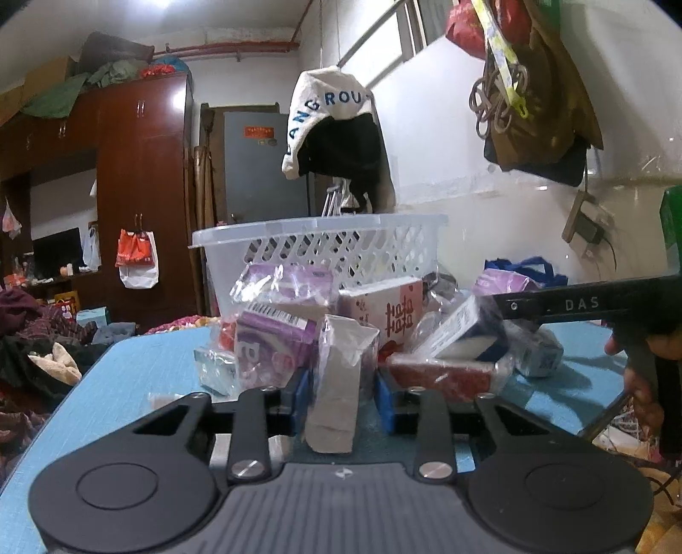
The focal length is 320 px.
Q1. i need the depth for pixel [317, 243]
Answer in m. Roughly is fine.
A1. 0.29 m

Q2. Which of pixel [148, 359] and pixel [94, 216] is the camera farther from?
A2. Pixel [94, 216]

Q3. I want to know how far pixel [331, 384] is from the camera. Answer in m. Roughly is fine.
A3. 0.13 m

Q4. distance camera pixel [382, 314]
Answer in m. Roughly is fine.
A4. 0.23 m

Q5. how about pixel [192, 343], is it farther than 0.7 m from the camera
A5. Nope

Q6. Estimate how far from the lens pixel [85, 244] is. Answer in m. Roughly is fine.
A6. 2.12 m

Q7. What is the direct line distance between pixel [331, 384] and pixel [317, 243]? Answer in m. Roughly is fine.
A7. 0.18 m

